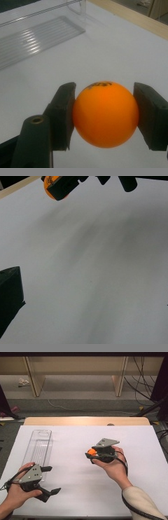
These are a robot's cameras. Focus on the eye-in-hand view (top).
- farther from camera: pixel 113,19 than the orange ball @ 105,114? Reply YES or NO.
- YES
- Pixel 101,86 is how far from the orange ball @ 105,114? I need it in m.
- About 0.015 metres
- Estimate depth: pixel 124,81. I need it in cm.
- About 24.9 centimetres
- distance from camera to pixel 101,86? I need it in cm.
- About 8.0 centimetres
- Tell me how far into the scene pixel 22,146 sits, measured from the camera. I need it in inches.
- About 2.1 inches
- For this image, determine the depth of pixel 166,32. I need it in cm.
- About 37.3 centimetres
